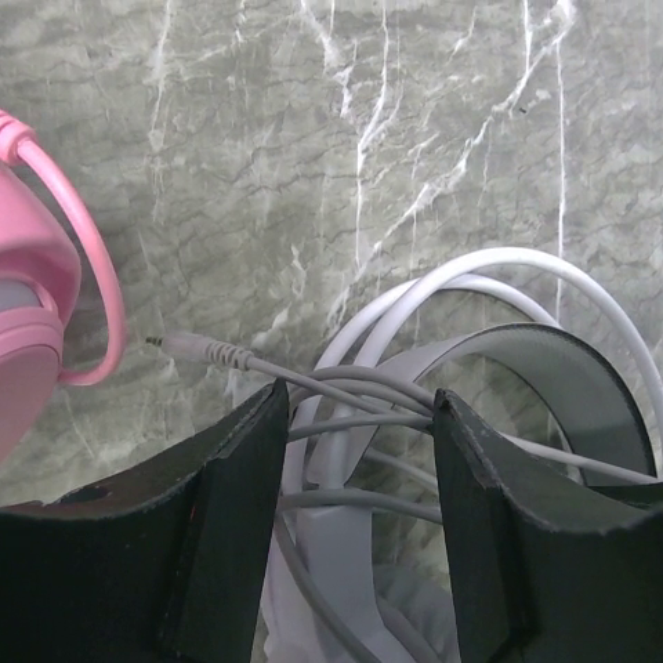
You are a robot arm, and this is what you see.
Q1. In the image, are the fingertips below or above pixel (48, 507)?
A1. The fingertips appear above pixel (48, 507) in the image.

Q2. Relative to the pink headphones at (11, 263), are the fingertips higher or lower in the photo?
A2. In the photo, the fingertips appear lower than the pink headphones at (11, 263).

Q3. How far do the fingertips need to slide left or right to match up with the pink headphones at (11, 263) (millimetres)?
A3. It comes to 66 mm left.

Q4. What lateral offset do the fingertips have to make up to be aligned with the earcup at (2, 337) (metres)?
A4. Maybe 0.065 m left.

